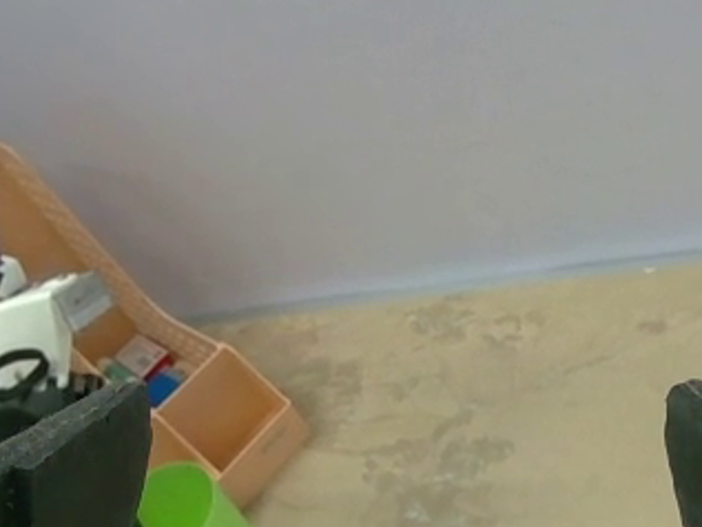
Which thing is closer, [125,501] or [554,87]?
[125,501]

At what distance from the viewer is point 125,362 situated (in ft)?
3.045

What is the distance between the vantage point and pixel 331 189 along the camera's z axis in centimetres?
82.0

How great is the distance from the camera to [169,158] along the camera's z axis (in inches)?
33.67

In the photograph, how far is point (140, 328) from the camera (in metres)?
0.943

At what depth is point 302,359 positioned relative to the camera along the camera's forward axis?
0.838 metres

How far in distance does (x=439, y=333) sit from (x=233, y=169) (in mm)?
250

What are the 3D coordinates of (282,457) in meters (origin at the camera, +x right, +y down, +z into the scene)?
(-0.057, 0.164, 0.734)

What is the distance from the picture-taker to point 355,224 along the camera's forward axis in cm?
84.1

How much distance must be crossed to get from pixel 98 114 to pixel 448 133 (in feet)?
1.107

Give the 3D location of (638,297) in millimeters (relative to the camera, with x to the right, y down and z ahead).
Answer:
(239, 28, 705)

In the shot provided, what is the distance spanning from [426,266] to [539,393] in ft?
0.700

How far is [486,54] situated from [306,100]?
16.6 cm

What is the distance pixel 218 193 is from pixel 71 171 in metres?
0.160

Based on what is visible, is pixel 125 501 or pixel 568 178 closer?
pixel 125 501

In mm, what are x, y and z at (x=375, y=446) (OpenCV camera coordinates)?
(21, 151, 711)

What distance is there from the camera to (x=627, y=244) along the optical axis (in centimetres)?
75.8

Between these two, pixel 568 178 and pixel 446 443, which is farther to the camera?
pixel 568 178

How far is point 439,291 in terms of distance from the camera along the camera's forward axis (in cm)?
82.6

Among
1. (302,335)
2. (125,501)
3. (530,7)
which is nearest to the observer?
(125,501)

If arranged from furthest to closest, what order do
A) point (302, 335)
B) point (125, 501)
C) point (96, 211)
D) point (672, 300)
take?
1. point (96, 211)
2. point (302, 335)
3. point (672, 300)
4. point (125, 501)

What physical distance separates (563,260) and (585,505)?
0.268 meters

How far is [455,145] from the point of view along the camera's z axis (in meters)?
0.746
